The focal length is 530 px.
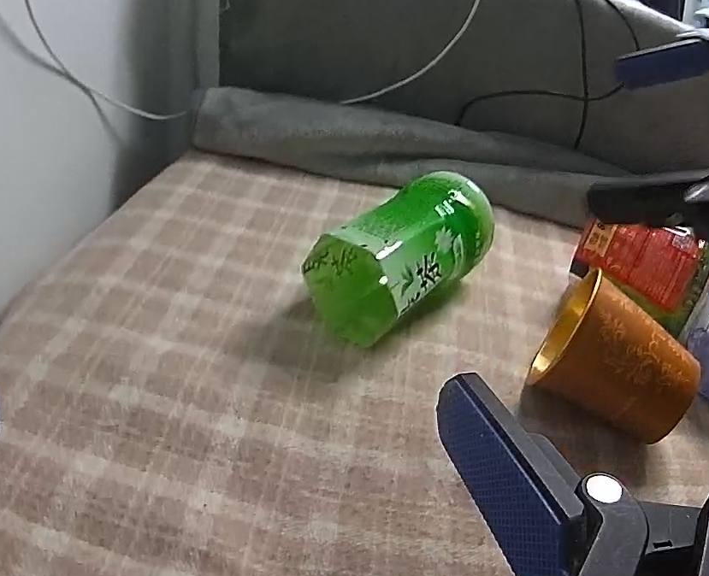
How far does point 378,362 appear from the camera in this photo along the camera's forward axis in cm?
27.3

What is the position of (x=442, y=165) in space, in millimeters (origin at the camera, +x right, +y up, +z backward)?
(76, 99, -428)

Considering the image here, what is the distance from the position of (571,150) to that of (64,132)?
0.426 m

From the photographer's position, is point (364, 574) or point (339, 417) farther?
point (339, 417)

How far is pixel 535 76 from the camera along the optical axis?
0.416m

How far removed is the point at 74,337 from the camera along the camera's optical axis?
0.241 m

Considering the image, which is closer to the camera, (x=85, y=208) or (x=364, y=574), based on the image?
(x=364, y=574)

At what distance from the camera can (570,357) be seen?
0.243m

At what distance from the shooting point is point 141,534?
17.3 centimetres

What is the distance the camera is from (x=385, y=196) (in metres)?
0.416

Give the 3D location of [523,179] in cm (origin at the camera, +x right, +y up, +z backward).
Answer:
(14.8, 8.7, -43.1)

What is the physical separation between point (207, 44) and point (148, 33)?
0.055 m

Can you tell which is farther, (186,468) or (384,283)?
(384,283)

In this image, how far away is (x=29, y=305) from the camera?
10.29 inches

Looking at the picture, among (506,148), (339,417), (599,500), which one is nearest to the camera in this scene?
(599,500)

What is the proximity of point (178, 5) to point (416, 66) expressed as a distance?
0.726 feet

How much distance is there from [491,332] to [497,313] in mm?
20

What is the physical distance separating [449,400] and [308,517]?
115 mm

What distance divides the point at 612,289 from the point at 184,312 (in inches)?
9.01

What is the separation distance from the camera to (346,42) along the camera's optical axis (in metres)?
0.419

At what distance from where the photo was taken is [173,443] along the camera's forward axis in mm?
209

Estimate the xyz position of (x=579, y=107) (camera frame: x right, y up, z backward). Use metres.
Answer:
(0.210, 0.150, -0.425)

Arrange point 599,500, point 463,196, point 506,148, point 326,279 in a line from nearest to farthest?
point 599,500 → point 326,279 → point 463,196 → point 506,148
